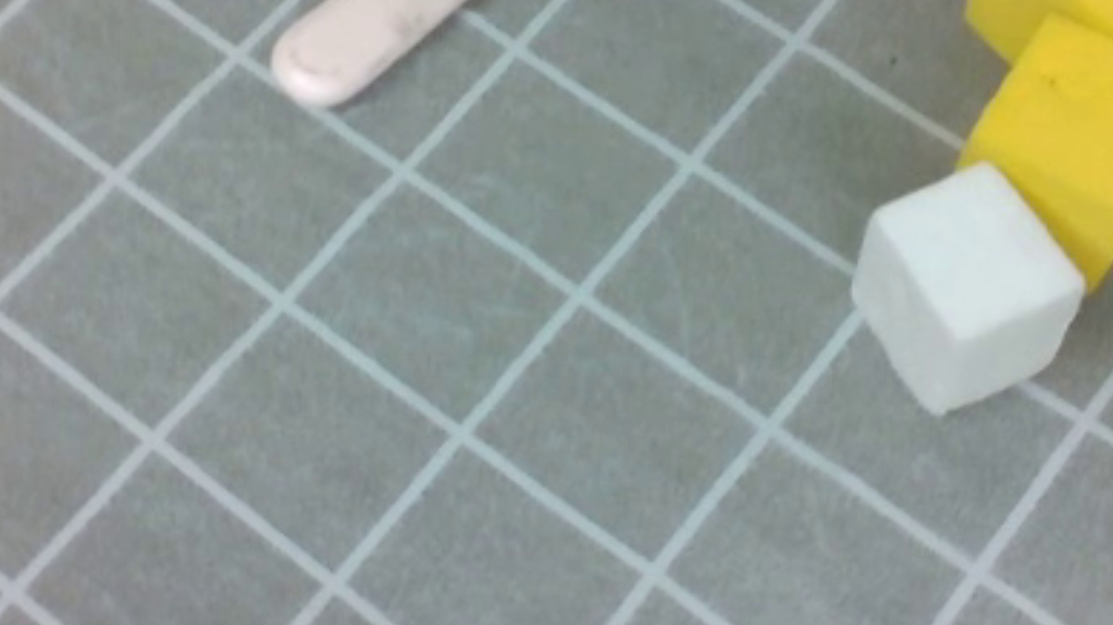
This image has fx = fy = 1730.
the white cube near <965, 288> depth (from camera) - 33.1cm
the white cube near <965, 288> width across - 4.1cm
